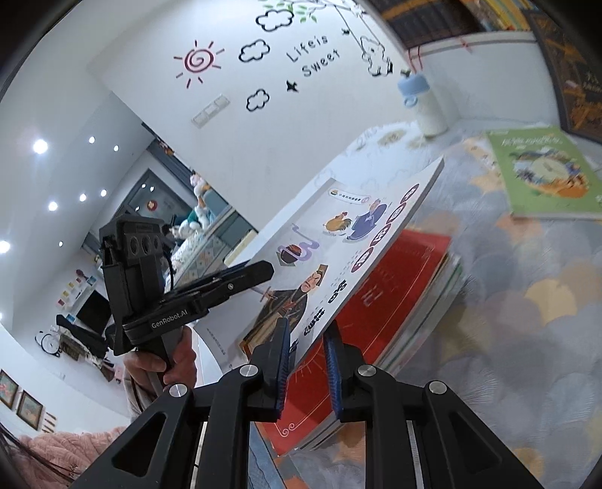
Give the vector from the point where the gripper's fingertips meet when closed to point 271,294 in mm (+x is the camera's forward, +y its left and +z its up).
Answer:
(63, 29, 13)

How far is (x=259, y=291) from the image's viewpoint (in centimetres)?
20.2

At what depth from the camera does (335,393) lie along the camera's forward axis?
72 millimetres

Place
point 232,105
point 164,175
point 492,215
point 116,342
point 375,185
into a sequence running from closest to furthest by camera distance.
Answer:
point 116,342, point 492,215, point 375,185, point 232,105, point 164,175

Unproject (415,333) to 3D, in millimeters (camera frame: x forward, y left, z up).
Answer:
(171, -93, -55)

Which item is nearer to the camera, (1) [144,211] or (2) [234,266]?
(2) [234,266]

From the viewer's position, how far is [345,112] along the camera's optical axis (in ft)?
4.60

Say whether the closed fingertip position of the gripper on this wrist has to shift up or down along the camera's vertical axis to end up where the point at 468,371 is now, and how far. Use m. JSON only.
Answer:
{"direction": "down", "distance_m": 0.046}

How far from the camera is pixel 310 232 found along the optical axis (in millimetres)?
201

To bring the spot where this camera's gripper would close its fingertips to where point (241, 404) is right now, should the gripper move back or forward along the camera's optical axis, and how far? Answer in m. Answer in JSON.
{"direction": "back", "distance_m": 0.069}

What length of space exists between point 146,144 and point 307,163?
12.670ft

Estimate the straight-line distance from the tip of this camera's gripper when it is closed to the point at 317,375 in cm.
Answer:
6.4

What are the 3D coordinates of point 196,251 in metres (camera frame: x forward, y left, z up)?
(1.530, 0.768, 0.108)

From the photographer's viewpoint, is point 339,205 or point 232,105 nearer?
point 339,205

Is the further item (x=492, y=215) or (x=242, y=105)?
(x=242, y=105)

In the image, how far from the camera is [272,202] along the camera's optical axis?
4.798 ft

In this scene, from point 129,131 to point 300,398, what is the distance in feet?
14.44

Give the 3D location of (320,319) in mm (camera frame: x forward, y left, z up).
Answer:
(115, -9, -27)

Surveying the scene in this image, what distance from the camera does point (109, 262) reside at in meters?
0.14

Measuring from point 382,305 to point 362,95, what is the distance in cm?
187.4

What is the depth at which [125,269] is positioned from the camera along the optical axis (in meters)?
0.15

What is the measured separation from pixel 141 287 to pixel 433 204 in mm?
345

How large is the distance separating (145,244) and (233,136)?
131.2 cm

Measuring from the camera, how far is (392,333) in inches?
6.08

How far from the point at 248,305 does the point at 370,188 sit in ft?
1.06

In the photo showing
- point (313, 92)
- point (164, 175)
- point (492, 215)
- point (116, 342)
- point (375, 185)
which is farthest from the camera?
point (164, 175)

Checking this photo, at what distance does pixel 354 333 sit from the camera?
6.83 inches
